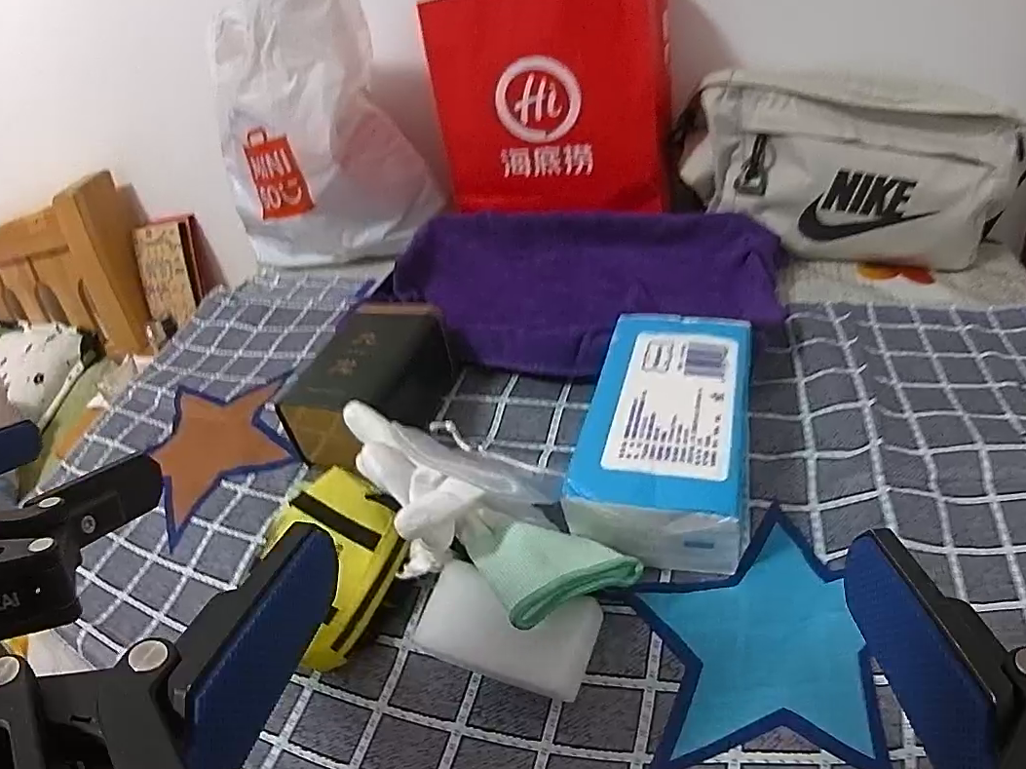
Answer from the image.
hey which is further back, the green cloth at x=533, y=567 or the purple towel at x=533, y=294
purple towel
Estimate the blue tissue pack at x=658, y=470's real width, not how big it looks in the image. Report lengths in centimeters. Number only.
8.8
Straight-line distance, the purple towel at x=533, y=294 to the blue star at x=772, y=650? Report lengths in centimeters. Number only.
36.6
